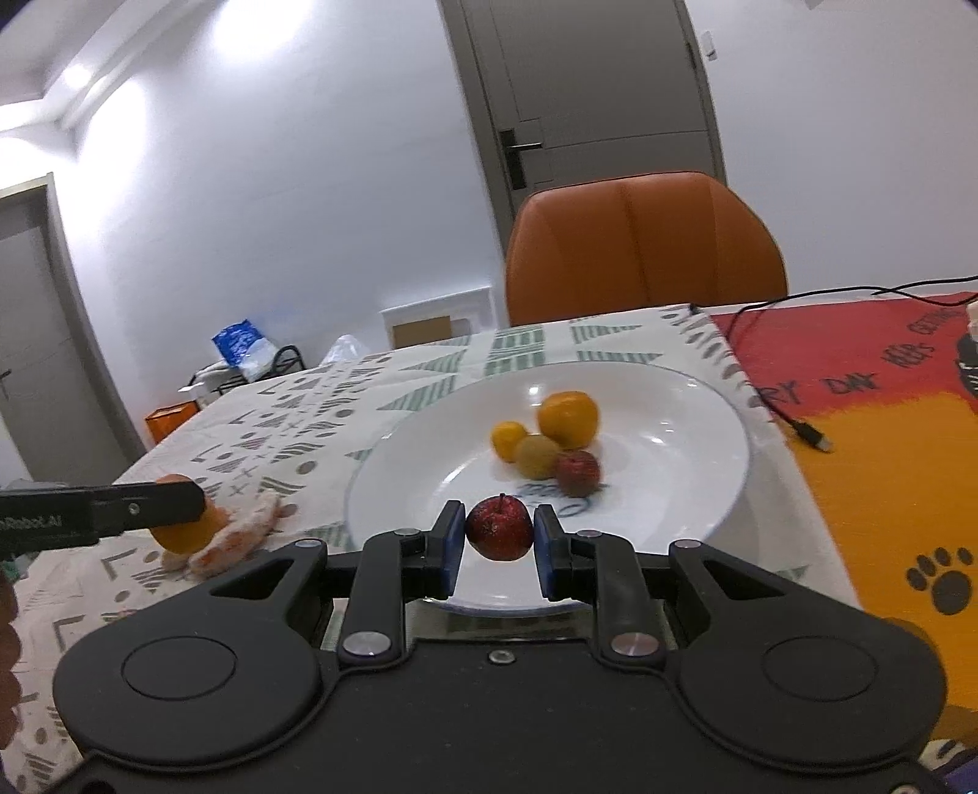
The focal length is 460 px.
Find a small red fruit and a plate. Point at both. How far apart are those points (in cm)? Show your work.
Small red fruit: at (499, 527), depth: about 11.9 cm
Plate: at (685, 427), depth: about 24.0 cm
Difference in the image plane: about 10.5 cm
Depth difference = 24.0 - 11.9 = 12.1 cm
Distance = sqrt(difference in the image plane^2 + depth difference^2) = sqrt(10.5^2 + 12.1^2) = 16.0 cm
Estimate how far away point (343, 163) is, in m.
1.54
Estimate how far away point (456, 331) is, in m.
1.78
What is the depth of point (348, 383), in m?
0.49
